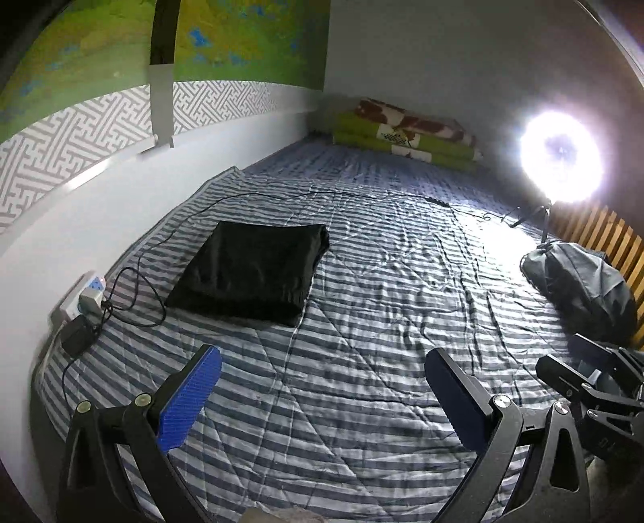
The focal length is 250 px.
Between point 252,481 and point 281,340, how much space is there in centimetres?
18.8

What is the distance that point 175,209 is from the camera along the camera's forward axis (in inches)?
22.51

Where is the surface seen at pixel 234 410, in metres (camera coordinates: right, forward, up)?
(-0.101, 0.242, -0.157)

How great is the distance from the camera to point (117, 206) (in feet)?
1.242

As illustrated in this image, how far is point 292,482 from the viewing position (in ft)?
0.610

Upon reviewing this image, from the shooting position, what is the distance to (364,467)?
0.201m

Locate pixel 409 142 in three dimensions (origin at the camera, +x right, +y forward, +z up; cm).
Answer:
(48.3, 118.5, 73.0)

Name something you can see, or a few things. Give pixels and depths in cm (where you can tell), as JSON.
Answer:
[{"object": "striped bed cover", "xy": [362, 322], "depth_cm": 35.6}, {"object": "folded black pants", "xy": [251, 269], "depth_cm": 40.0}, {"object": "thin cable", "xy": [139, 277]}, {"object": "ring light", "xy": [561, 163]}, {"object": "power strip", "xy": [73, 303]}]

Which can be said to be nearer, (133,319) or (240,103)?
(133,319)

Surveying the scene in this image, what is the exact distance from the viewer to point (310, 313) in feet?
1.191

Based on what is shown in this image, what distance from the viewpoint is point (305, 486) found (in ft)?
0.602

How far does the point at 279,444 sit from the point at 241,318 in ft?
0.612

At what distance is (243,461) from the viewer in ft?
0.648

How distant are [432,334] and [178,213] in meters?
0.643

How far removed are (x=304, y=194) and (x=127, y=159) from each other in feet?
1.574

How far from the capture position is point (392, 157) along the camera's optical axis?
47.16 inches

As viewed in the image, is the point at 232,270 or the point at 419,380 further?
the point at 232,270

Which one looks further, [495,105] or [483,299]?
[495,105]
